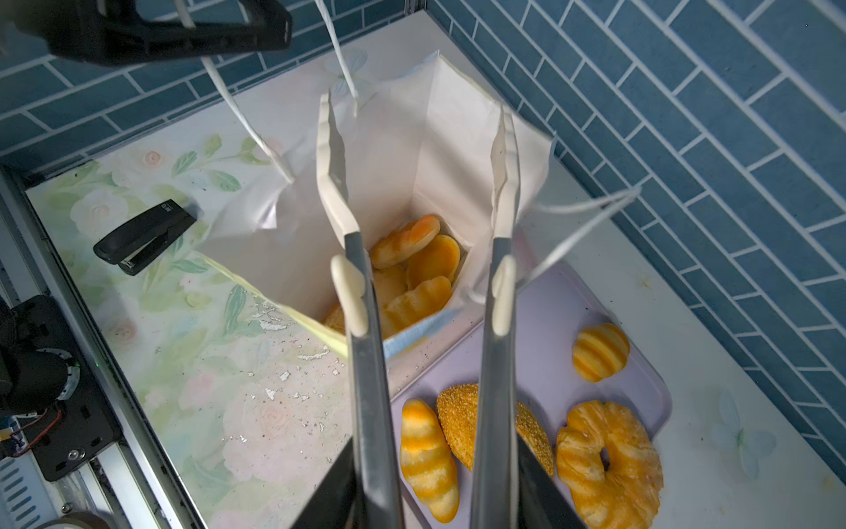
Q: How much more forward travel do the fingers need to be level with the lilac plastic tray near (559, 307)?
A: Approx. 33.9 cm.
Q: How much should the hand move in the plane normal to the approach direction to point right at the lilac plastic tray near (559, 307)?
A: In the gripper's frame, pointing the fingers straight at the lilac plastic tray near (559, 307) calls for a shift of 20.9 cm right and 16.5 cm down.
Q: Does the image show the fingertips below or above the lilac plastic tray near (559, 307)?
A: The fingertips appear below the lilac plastic tray near (559, 307) in the image.
